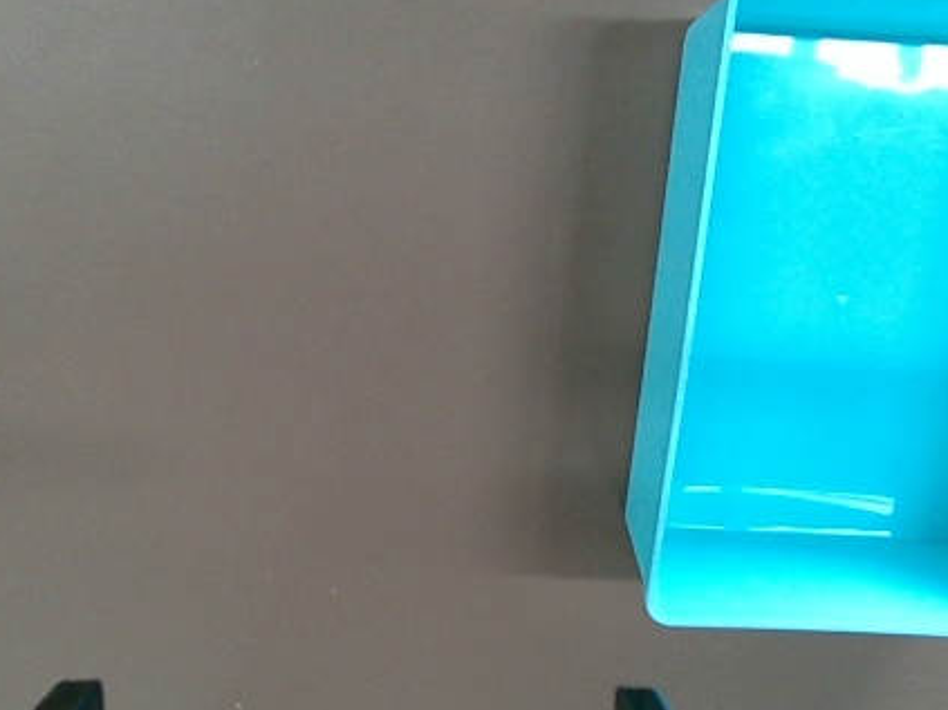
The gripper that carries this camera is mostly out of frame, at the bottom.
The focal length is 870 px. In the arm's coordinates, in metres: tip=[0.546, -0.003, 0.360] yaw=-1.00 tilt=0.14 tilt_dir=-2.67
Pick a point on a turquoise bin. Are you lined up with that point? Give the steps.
Turquoise bin: at (671, 410)
Where the gripper would land: (407, 337)
Error right in the image: about 0.131 m
Error up in the image: about -0.020 m
Image right, in the arm's axes = (cos(yaw), sin(yaw)) = (cos(-1.00), sin(-1.00)) = (0.540, -0.841)
Image up, in the arm's axes = (-sin(yaw), cos(yaw)) = (0.841, 0.540)
Move = error right * image right + error up * image up = 0.131 * (0.540, -0.841) + (-0.020) * (0.841, 0.540) = (0.054, -0.121) m
New position = tip + move = (0.546, -0.003) + (0.054, -0.121) = (0.600, -0.124) m
Distance to move = sqrt(0.054^2 + (-0.121)^2) = 0.133 m
Lined up (within 0.02 m)? 0.133 >= 0.02, so no
